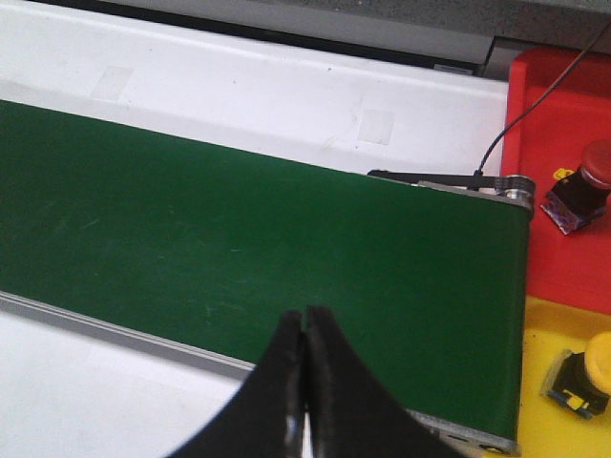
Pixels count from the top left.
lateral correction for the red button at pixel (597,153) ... Right.
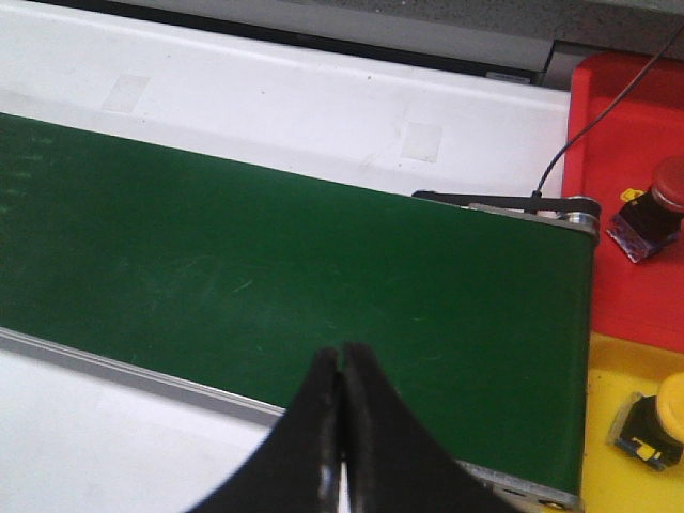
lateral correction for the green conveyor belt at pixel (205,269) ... Left.
